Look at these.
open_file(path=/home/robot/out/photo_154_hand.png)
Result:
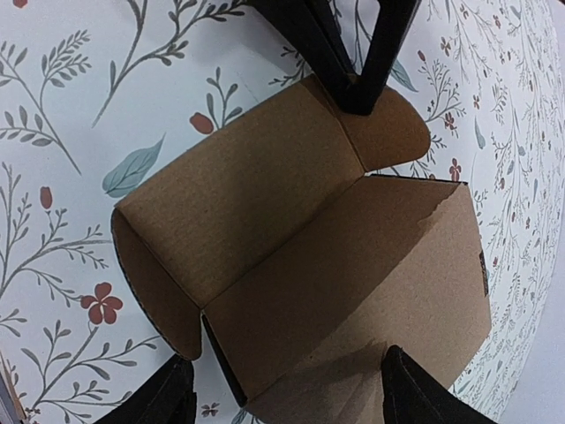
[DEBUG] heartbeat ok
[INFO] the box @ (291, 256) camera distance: 121 mm
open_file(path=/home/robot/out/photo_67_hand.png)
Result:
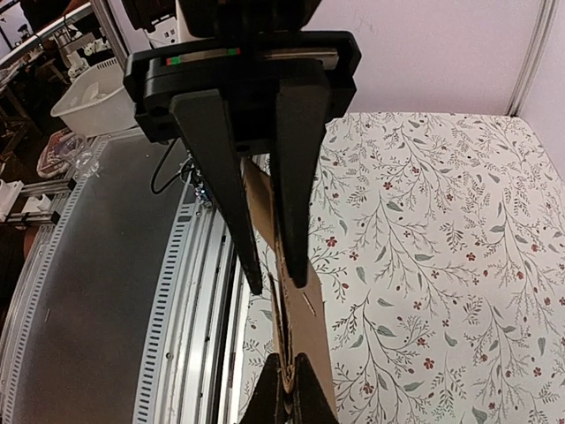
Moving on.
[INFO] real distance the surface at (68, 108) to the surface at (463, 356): 1196 mm
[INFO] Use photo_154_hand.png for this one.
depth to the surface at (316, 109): 133 mm
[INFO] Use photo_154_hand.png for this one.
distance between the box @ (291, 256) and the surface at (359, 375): 54 mm
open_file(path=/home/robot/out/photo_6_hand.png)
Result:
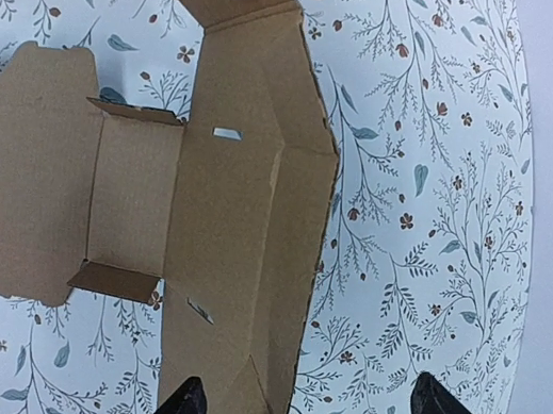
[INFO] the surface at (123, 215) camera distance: 236 mm
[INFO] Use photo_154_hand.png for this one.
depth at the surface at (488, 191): 221 mm
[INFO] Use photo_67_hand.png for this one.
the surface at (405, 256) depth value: 471 mm
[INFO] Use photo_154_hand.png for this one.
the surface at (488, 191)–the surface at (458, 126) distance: 75 mm
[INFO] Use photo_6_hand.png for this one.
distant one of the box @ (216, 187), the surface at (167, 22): the surface at (167, 22)
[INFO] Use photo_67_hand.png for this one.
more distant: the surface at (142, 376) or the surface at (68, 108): the surface at (68, 108)
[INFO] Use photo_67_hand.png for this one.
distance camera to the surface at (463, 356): 358 mm
